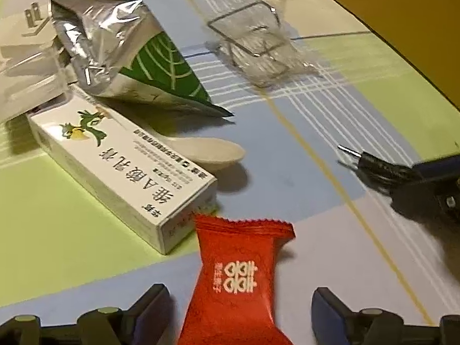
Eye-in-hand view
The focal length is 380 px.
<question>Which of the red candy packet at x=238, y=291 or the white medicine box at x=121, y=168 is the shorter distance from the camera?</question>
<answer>the red candy packet</answer>
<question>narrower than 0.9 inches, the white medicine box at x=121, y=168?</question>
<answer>no</answer>
